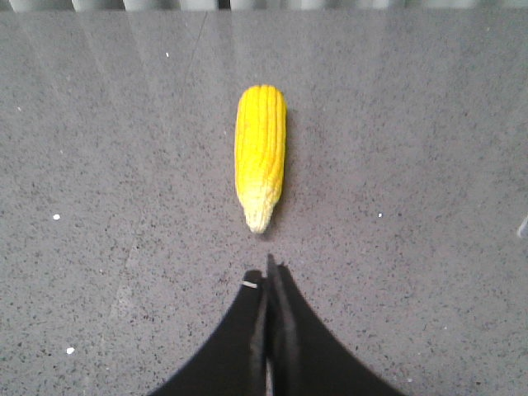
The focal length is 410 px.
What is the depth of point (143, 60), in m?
0.558
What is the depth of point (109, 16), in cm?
64.9
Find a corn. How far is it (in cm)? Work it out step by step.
Location: (261, 117)
Edges: (235, 158), (283, 160)
Apparent size = √((283 − 235)² + (160 − 158)²) = 48 px
Real size ≈ 4.4 cm
Depth = focal length × real size ÷ apparent size = 410 × 4.4 ÷ 48 = 37.6 cm
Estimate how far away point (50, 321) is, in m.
0.313
